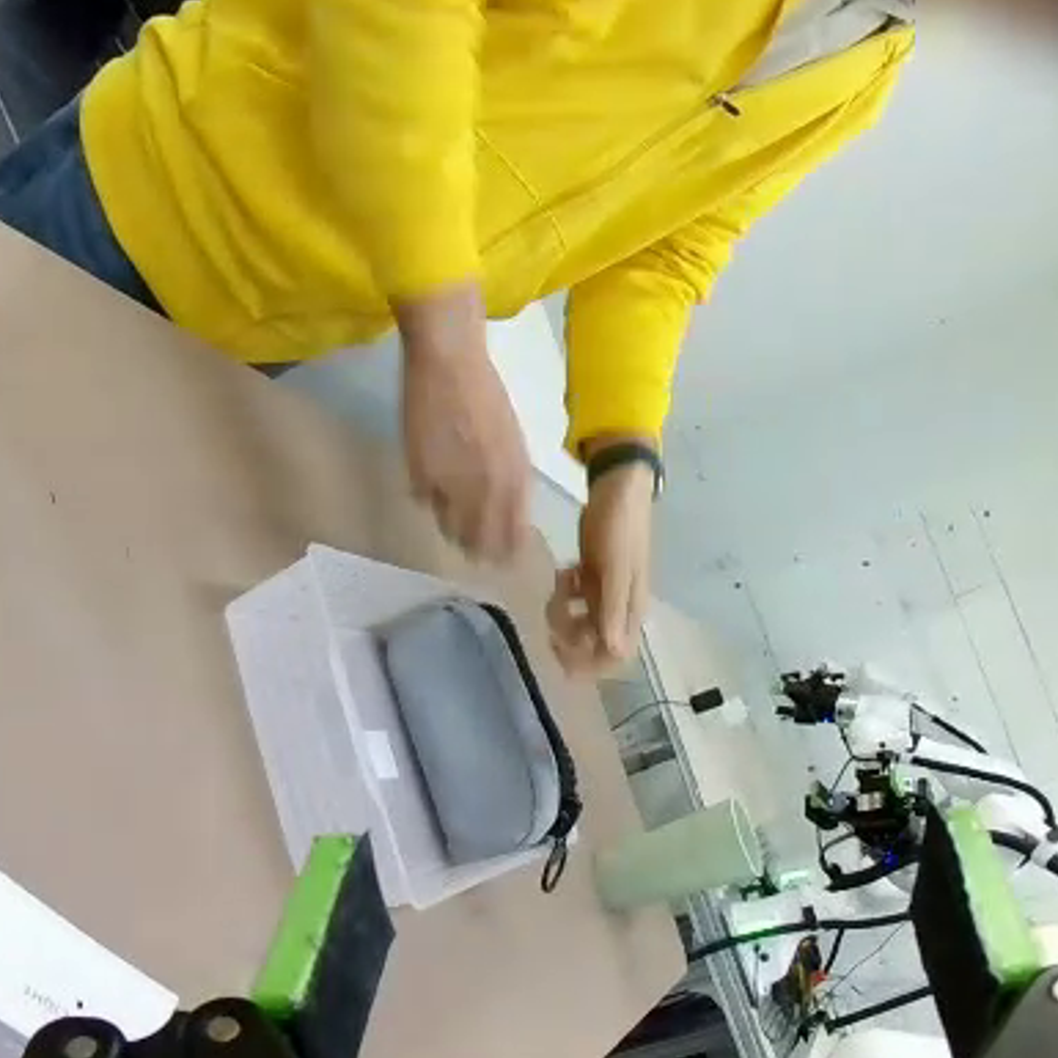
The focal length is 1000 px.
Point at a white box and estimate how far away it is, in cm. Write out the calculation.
Location: (333, 743)
Edge pixels: (311, 545), (435, 903)
Size in pixels = sqrt((435 - 311)**2 + (903 - 545)**2) = 379 px
True size ~ 21.4 cm
Depth = focal length * true size / size in pixels = 1000 * 21.4 / 379 = 56.5 cm
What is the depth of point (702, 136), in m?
0.714
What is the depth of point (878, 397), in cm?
360.9
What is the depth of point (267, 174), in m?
0.637
